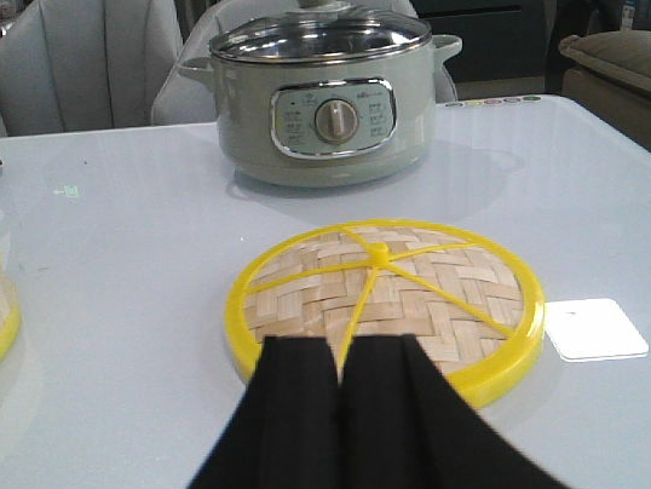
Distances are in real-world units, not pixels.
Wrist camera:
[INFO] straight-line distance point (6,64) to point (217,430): 1364 mm
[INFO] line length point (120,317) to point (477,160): 420 mm
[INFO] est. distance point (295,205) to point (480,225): 184 mm
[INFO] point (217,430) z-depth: 347 mm
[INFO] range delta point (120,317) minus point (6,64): -951 mm
